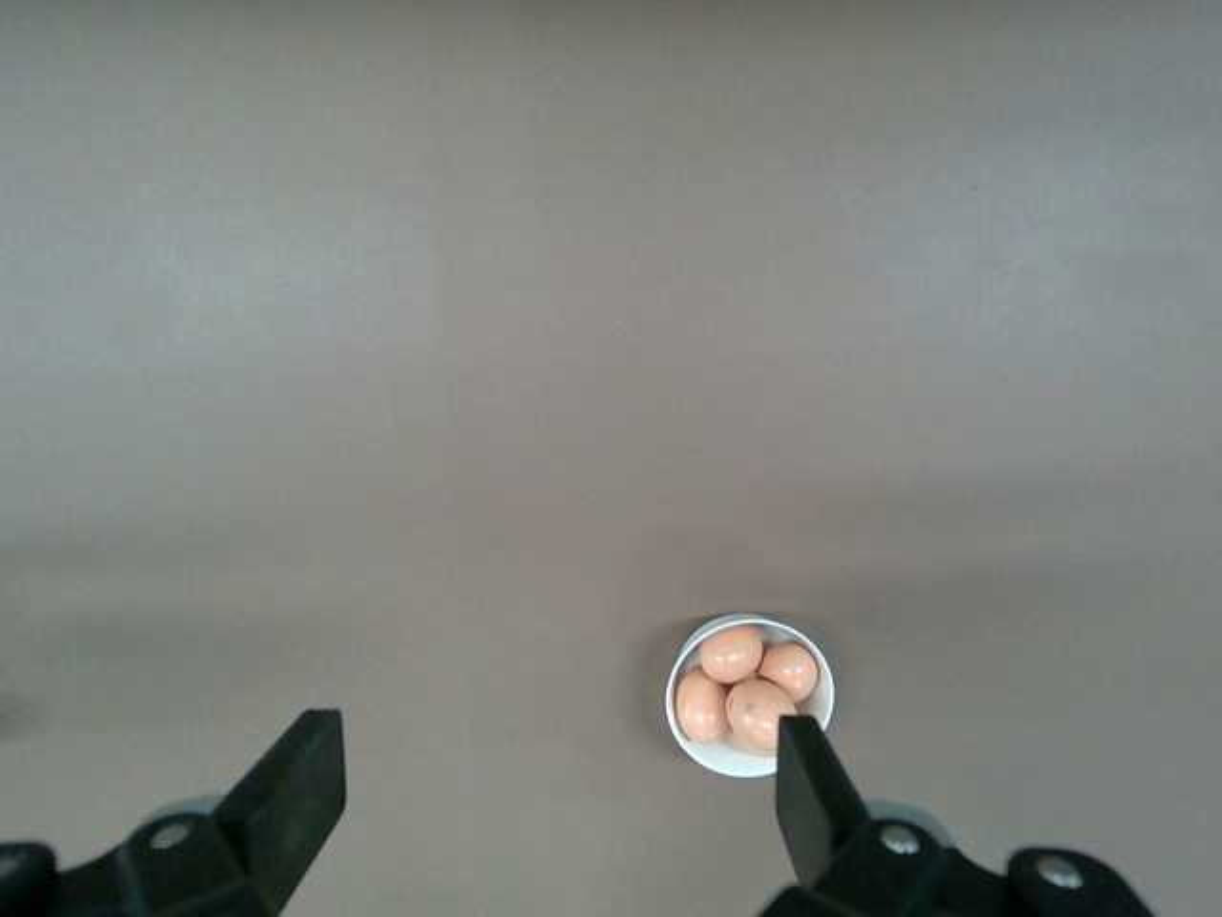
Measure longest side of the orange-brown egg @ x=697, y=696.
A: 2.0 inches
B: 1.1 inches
A
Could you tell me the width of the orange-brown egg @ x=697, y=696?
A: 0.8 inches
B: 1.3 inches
B
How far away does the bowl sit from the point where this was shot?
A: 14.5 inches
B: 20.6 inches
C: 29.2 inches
B
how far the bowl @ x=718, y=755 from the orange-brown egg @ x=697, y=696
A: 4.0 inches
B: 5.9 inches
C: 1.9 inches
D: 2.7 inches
C
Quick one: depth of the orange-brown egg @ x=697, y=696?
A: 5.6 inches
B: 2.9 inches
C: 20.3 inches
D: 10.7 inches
C
